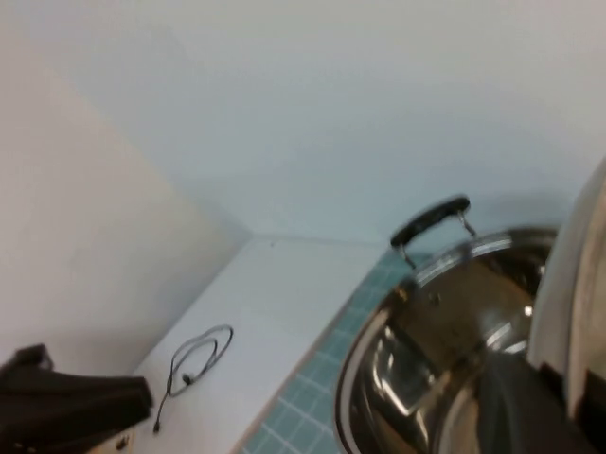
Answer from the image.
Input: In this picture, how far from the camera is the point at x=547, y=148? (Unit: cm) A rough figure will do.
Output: 48 centimeters.
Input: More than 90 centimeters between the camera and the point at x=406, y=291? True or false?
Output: False.
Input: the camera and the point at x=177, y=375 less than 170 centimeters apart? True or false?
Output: True.
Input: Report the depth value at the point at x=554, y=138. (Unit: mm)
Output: 465 millimeters.
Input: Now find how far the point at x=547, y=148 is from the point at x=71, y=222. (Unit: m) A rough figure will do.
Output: 1.07 meters.
